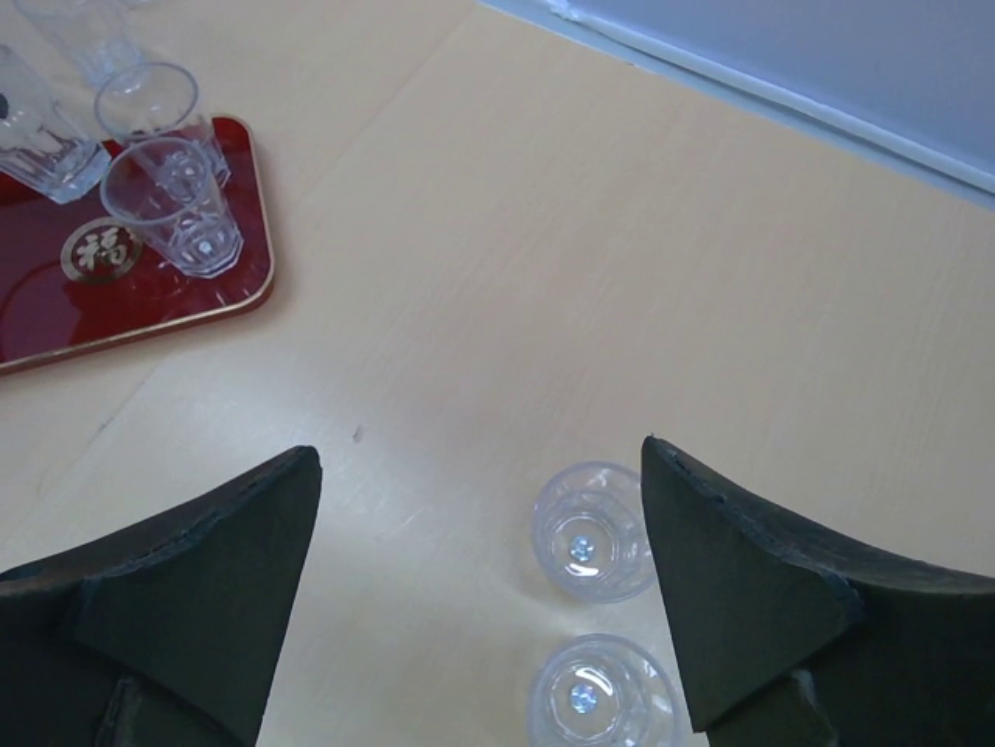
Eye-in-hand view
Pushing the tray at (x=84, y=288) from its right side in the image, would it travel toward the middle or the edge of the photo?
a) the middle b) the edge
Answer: b
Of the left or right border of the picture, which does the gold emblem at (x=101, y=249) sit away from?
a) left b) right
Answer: b
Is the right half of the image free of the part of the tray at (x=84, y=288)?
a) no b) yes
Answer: b
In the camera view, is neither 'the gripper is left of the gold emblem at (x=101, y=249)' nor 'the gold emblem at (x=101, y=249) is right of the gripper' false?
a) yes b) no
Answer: b
